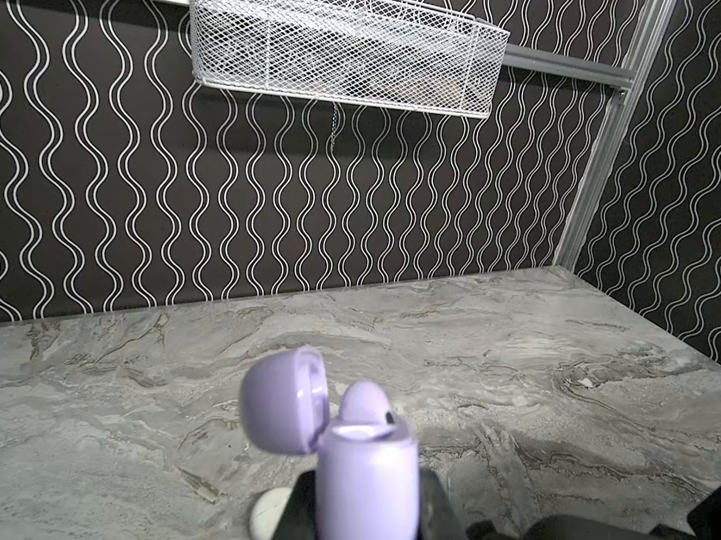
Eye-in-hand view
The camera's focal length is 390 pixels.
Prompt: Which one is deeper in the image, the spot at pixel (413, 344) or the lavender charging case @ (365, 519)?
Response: spot at pixel (413, 344)

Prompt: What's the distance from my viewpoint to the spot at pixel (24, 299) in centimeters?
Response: 55.4

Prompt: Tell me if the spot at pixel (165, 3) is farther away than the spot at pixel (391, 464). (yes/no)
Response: yes

